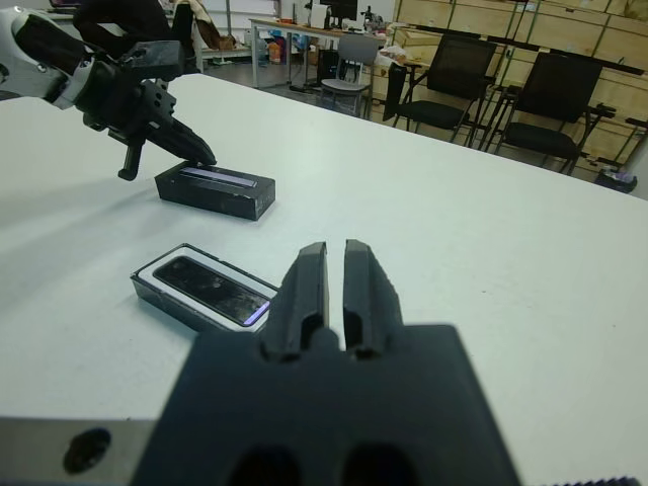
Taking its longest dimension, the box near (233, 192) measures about 12.6 cm.
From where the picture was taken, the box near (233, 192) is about 31.2 cm away.
